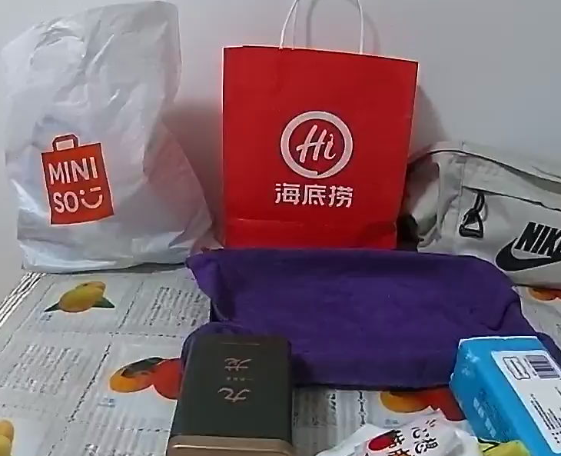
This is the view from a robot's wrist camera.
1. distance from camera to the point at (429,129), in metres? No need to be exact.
I'd say 0.68 metres.
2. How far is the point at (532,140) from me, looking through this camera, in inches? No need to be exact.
Around 27 inches.
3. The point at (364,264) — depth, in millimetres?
The camera is 574 millimetres from the point at (364,264).
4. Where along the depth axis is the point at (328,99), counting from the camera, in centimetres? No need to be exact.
It's roughly 55 centimetres from the lens.
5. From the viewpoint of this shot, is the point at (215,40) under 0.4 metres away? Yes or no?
No.
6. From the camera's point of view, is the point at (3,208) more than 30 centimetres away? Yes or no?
Yes.
